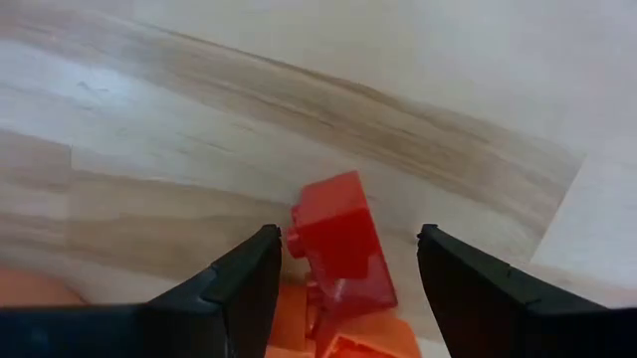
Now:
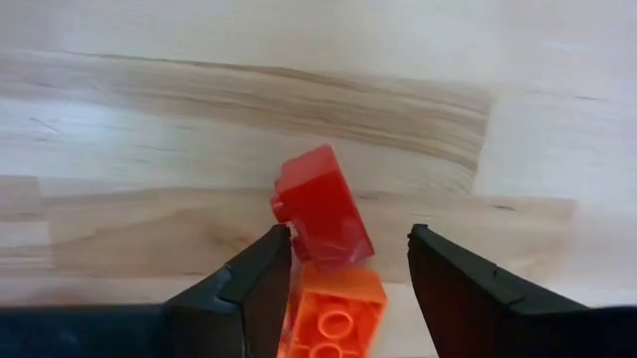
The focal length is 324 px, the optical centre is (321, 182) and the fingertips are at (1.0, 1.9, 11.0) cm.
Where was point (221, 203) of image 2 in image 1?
[254, 214]
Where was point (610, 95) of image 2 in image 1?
out of view
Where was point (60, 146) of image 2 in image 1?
[103, 119]
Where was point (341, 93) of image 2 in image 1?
[407, 121]
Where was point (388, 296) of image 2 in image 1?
[422, 353]
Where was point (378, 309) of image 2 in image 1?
out of view
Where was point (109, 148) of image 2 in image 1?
[151, 131]
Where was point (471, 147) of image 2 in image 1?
[542, 210]
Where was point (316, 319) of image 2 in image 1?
out of view
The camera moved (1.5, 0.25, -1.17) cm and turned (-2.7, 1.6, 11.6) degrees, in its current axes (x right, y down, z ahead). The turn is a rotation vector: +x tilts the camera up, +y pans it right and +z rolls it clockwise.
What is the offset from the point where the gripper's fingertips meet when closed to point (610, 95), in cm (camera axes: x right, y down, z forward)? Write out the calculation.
Same point in image 1: out of view, so can't triangulate
Depth by eye: about 12.2 cm
Right of the camera: about 11.1 cm
Down from the camera: about -3.3 cm
From the fingertips = (right, down, depth) - fingertips = (11.1, -3.3, 12.2) - (1.0, 1.9, 11.0) = (10.1, -5.2, 1.2) cm
Between the fingers? no
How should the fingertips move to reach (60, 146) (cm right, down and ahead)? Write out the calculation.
Same point in image 1: (103, 119)
Lens distortion: small, but the point shifts too little to triangulate reliably
Depth by eye: about 11.4 cm
Right of the camera = (x - centre x) * depth / focal length = (60 - 321) * 11.4 / 324 = -9.2 cm
Down from the camera = (y - centre y) * depth / focal length = (146 - 182) * 11.4 / 324 = -1.3 cm
From the fingertips = (right, down, depth) - fingertips = (-9.2, -1.3, 11.4) - (1.0, 1.9, 11.0) = (-10.2, -3.2, 0.4) cm
Between the fingers? no
